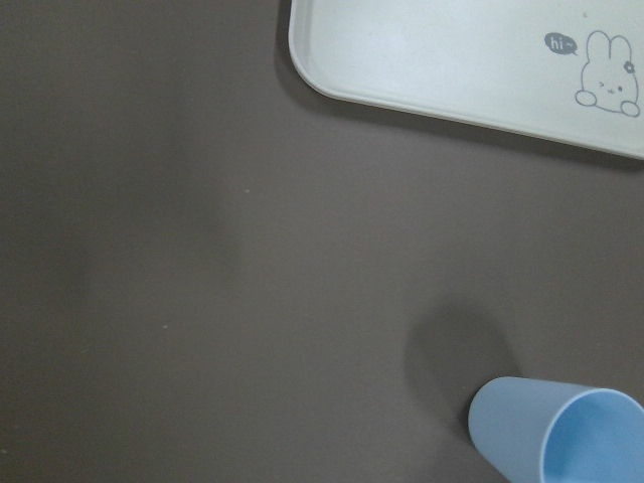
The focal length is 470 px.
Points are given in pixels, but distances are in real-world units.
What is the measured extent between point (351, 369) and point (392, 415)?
4.0 cm

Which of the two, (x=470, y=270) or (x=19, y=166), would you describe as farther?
(x=470, y=270)

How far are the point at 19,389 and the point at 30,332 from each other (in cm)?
3.0

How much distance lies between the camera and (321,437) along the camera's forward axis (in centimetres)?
28.4

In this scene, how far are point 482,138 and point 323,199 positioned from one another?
124mm

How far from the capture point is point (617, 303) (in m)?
0.343

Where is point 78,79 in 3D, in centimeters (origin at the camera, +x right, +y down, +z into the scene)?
(-13.8, -9.3, 26.5)

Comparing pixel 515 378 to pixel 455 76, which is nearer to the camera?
pixel 515 378

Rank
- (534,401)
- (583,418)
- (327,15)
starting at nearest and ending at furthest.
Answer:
(534,401), (583,418), (327,15)

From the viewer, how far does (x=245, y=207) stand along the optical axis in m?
0.282

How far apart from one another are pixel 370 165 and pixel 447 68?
0.294 ft

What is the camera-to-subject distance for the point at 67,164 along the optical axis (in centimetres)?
26.1

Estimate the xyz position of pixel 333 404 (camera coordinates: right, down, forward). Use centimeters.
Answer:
(0.7, 9.8, 28.7)

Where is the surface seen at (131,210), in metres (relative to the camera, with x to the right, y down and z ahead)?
(-0.109, -0.019, 0.267)

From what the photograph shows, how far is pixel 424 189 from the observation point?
31.2 centimetres

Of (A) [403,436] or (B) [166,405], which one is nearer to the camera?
(B) [166,405]

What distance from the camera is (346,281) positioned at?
29.5 cm

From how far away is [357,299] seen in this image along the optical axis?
0.296m

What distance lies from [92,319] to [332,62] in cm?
21.2

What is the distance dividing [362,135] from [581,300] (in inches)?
7.76

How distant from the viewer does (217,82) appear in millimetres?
284

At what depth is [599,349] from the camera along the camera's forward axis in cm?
33.7

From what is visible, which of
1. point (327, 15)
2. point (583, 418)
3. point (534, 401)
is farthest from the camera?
point (327, 15)
